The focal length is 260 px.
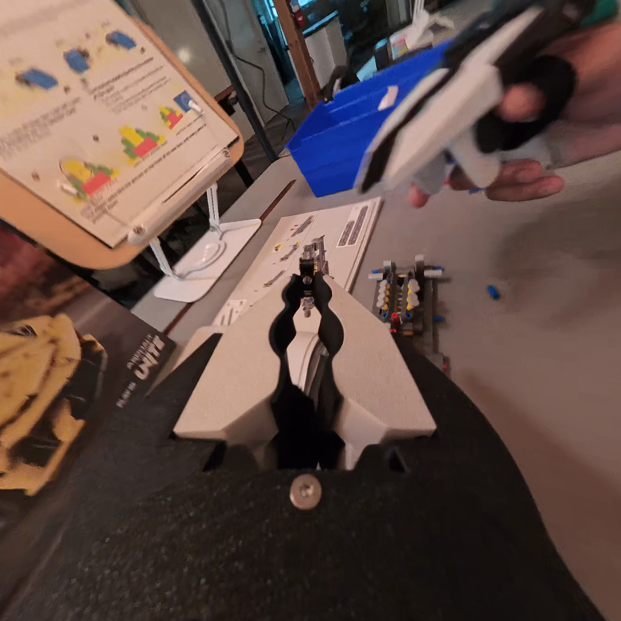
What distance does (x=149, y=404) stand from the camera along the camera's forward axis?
0.229 ft

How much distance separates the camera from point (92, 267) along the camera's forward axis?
1.051ft

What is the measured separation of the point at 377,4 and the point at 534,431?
7430 mm

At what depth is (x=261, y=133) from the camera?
721mm

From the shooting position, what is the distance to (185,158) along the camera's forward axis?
1.289 feet

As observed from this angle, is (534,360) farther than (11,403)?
No

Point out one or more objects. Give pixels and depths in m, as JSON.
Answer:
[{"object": "open manual", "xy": [322, 242], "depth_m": 0.389}, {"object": "tabletop", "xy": [504, 336], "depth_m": 0.207}]

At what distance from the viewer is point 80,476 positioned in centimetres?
27.4

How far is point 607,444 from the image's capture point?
149mm

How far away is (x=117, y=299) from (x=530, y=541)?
8.059ft

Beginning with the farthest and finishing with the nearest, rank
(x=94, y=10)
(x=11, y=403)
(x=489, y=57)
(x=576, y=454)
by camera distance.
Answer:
(x=94, y=10)
(x=11, y=403)
(x=576, y=454)
(x=489, y=57)

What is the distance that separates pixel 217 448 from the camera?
61 millimetres

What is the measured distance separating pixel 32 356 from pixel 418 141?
0.365 m

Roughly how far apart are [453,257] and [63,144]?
47.5 cm

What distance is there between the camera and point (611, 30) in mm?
133

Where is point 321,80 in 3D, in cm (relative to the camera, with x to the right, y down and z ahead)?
(17.6, -374.9, 423.9)

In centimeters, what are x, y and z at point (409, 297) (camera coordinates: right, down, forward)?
(8.4, -1.1, 22.1)
